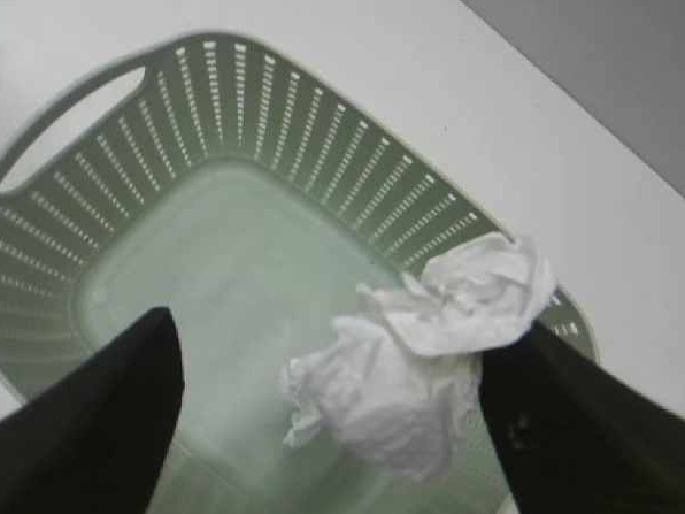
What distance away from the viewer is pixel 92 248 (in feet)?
0.860

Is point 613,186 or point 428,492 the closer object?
point 428,492

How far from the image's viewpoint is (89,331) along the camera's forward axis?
0.263 meters

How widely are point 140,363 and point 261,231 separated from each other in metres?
0.194

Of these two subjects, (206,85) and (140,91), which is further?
(206,85)

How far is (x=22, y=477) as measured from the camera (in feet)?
0.215

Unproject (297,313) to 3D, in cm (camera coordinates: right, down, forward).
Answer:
(-2.3, 2.8, 28.3)

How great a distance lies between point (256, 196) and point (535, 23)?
195mm

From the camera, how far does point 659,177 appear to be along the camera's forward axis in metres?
0.343

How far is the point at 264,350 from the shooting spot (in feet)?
0.906

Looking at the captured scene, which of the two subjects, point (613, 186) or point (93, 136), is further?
point (613, 186)

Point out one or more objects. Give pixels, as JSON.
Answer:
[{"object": "crumpled white paper wad", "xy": [424, 347]}]

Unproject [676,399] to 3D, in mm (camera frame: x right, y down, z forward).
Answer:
(180, 77, 310)

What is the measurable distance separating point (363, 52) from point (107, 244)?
0.179 meters

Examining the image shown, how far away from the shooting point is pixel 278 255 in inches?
11.32

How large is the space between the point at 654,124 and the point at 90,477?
0.343 metres

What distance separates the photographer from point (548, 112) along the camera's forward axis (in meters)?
0.343

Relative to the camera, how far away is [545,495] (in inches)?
3.73
